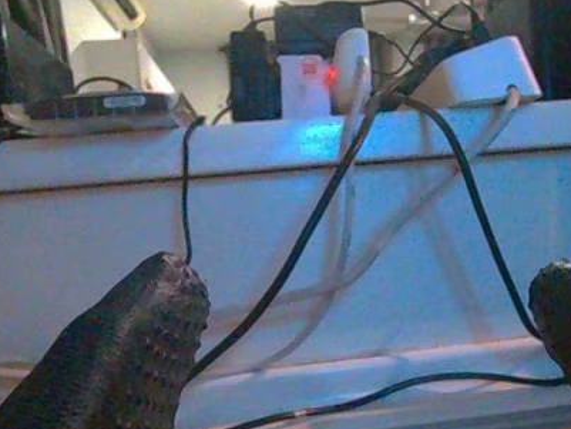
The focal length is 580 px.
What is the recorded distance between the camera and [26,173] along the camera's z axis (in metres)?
0.435

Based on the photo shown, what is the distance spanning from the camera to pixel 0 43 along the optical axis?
0.488 m

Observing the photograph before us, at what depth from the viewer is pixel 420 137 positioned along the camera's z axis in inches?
17.32

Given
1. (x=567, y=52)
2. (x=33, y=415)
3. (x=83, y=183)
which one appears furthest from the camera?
(x=567, y=52)

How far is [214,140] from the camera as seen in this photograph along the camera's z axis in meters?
0.437

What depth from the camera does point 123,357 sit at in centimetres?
7.1

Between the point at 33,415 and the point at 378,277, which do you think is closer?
the point at 33,415

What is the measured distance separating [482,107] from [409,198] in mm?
89

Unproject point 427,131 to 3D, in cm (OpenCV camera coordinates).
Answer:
(11.0, -6.3, 43.9)

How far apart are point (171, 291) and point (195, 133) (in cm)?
35.7

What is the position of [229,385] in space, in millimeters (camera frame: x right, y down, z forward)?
(-44, 138, 459)

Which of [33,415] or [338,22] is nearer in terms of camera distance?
[33,415]

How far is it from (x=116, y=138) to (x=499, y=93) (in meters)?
0.283

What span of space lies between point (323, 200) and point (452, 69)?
147mm

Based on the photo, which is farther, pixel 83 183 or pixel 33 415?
pixel 83 183

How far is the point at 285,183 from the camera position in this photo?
44.8 cm

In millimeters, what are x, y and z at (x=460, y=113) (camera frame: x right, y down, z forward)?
(134, -76, 434)

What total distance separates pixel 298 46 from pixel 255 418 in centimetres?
31.2

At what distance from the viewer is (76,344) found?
7.3 centimetres

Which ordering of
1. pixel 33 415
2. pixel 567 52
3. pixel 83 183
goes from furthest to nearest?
pixel 567 52
pixel 83 183
pixel 33 415

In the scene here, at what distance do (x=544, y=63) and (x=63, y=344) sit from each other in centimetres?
56.4

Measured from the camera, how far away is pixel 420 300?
0.468 meters

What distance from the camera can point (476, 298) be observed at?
1.540 feet
